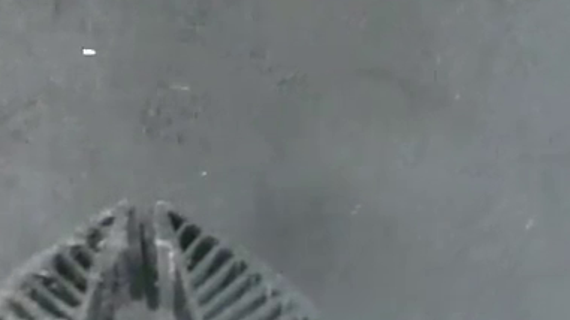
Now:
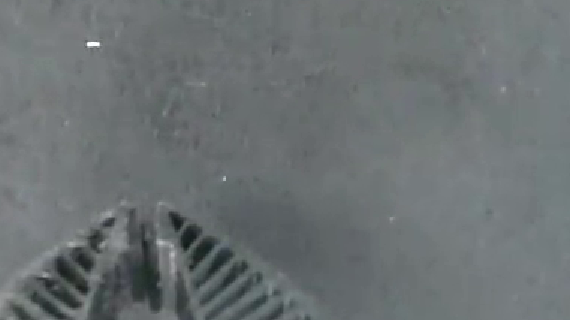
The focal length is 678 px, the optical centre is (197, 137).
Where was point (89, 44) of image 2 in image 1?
[85, 51]
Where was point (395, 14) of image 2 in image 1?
[361, 25]
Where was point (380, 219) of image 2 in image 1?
[348, 209]
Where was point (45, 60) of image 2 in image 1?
[47, 65]
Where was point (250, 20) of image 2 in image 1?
[230, 30]
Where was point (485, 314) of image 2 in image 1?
[444, 297]
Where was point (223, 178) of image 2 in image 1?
[204, 173]
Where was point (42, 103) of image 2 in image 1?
[44, 103]
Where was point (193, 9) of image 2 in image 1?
[179, 20]
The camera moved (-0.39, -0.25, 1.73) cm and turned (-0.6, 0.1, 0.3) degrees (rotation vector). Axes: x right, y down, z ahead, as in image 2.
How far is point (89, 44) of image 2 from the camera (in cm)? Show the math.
Match in image 1: (85, 51)
Lens distortion: small
Corrected for the turn = (85, 51) rotated by (0.6, -0.1, -0.3) degrees = (83, 44)
Disparity in x = 83 − 89 = -6 px, too small to triangulate
Estimated depth ≈ 14.1 cm
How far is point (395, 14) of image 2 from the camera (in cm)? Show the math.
Match in image 1: (361, 25)
Lens distortion: small
Corrected for the turn = (361, 25) rotated by (0.6, -0.1, -0.3) degrees = (359, 17)
Disparity in x = 359 − 395 = -36 px
Pixels from centre = 359 − 197 = 162 px
Depth = (focal length × move right − pixels from centre × move ahead) ÷ disparity = (678 × (-0.39) − 162 × 1.73) ÷ (-36) = (-264.42 − 280.26) ÷ (-36) = -544.68 ÷ (-36) = 15.1 cm
